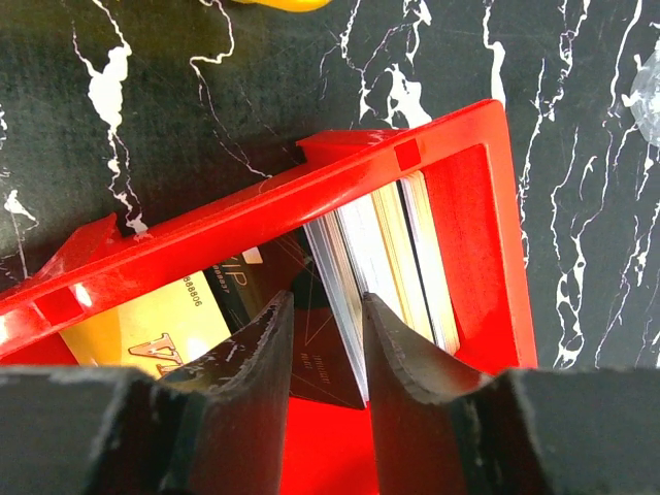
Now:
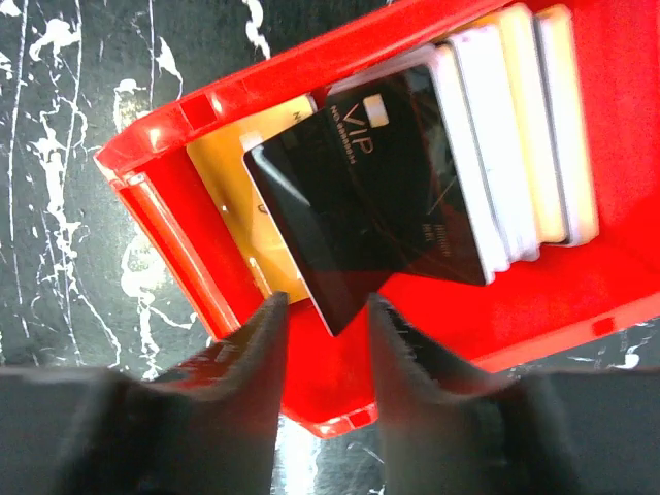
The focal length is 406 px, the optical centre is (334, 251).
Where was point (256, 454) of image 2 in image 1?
on the gripper
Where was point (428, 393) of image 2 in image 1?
on the gripper
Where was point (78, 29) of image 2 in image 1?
out of view
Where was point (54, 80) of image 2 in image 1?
out of view
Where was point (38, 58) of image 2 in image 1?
out of view
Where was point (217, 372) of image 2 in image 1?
on the gripper
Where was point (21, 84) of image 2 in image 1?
out of view
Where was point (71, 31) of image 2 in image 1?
out of view
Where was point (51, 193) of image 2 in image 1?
out of view
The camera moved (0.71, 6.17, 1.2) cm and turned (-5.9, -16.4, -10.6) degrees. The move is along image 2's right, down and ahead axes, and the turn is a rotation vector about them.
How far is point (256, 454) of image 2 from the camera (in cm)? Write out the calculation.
In image 1: it moves with the camera, so can't triangulate
Estimated depth ≈ 8.6 cm
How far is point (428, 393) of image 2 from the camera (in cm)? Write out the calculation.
In image 1: it moves with the camera, so can't triangulate
Estimated depth ≈ 6.1 cm
